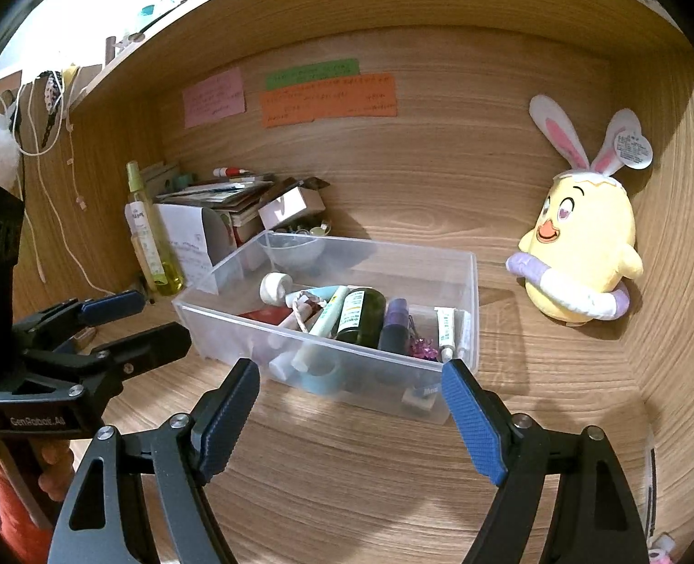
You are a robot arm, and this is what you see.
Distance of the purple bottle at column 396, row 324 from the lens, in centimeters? 23.0 cm
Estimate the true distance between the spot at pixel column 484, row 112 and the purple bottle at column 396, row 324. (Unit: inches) 11.7 in
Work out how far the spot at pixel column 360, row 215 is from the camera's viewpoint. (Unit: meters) 0.422 m
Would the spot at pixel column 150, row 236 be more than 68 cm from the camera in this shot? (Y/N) N
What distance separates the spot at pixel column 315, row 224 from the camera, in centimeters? 40.5 cm
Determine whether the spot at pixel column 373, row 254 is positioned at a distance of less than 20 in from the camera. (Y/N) Y
